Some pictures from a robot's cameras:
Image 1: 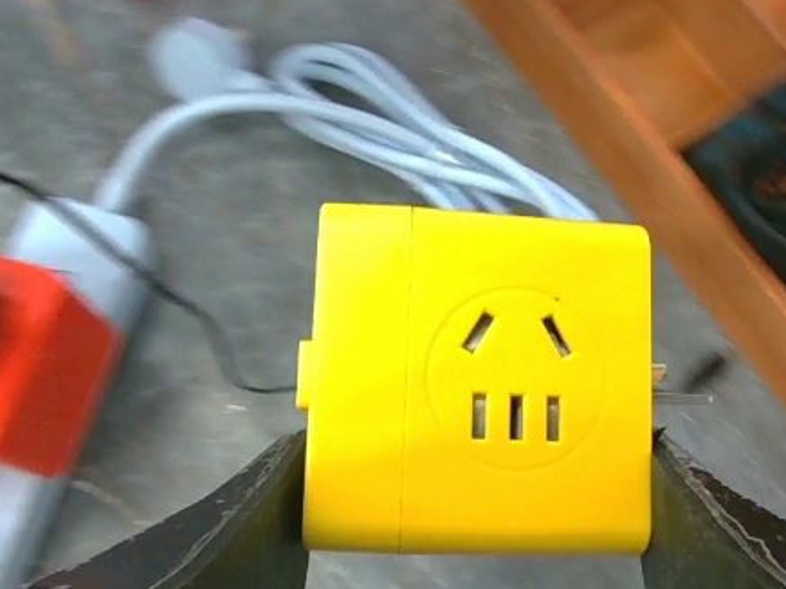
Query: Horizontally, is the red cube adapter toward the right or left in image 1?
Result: left
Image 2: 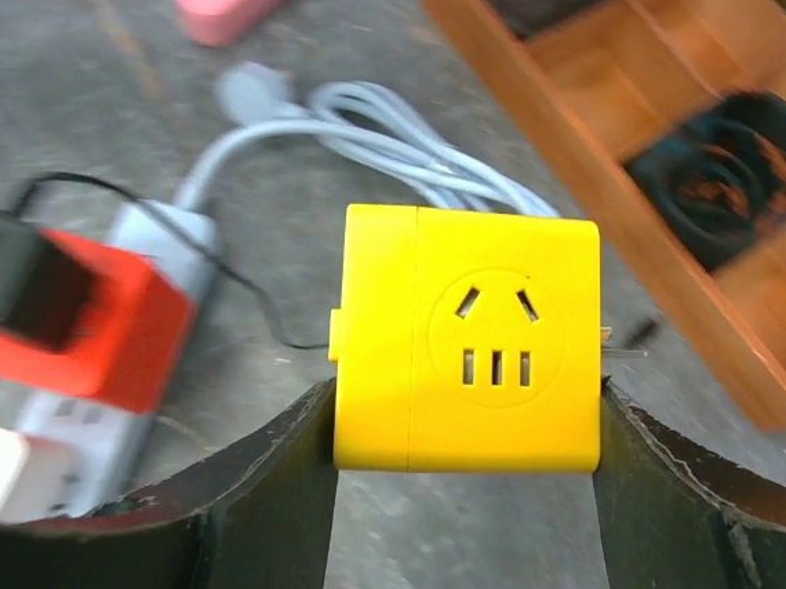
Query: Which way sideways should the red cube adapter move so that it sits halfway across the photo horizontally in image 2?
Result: right
